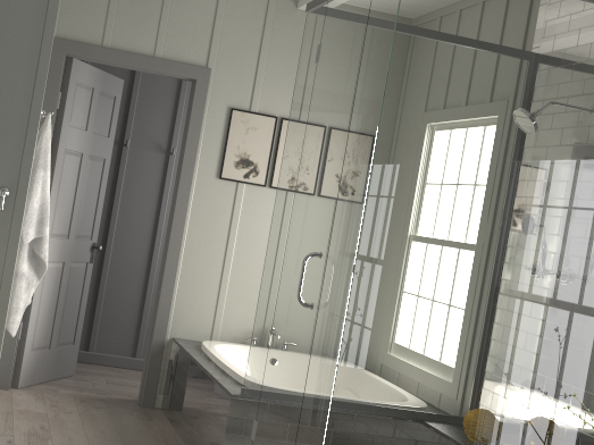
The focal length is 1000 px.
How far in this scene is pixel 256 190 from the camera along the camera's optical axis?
21.3 ft

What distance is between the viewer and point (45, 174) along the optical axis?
522 cm

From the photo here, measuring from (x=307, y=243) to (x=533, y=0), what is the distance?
4.26 ft

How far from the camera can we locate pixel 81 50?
6107 mm

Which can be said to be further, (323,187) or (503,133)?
(323,187)

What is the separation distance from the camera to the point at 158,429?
5.78m

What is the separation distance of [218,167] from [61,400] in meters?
1.76

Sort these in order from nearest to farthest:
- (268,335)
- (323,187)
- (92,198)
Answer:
(323,187) < (268,335) < (92,198)

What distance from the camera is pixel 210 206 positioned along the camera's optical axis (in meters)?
6.41

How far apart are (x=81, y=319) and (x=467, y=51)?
13.2 feet

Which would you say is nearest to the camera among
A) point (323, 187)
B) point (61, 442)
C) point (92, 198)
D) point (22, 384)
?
point (323, 187)

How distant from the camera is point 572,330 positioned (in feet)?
12.8

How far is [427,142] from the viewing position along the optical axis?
146 inches

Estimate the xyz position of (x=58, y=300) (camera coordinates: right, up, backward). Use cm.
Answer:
(-157, -51, -650)

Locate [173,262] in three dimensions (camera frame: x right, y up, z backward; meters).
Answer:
(-0.79, -0.26, -6.34)

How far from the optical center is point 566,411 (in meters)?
3.91

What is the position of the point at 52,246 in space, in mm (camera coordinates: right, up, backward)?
(-1556, -156, -6297)

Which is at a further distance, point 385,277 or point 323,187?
point 323,187

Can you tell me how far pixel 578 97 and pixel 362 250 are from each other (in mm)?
1019

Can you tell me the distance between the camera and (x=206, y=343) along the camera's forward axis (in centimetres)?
613

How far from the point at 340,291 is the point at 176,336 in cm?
285

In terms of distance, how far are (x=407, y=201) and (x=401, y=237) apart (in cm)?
13

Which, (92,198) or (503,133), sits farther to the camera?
(92,198)
